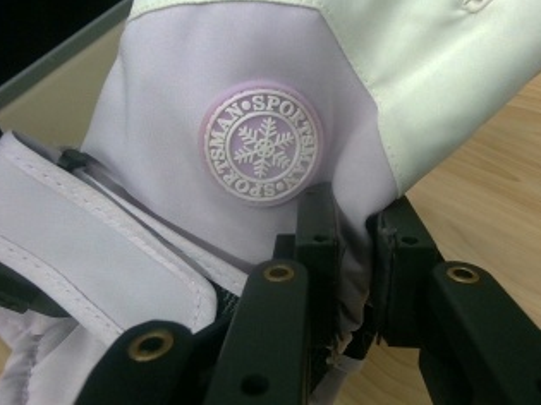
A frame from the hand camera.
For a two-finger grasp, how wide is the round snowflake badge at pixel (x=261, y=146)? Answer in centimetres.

About 2.7 centimetres.

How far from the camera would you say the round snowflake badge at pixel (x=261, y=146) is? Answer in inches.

About 3.5 inches.

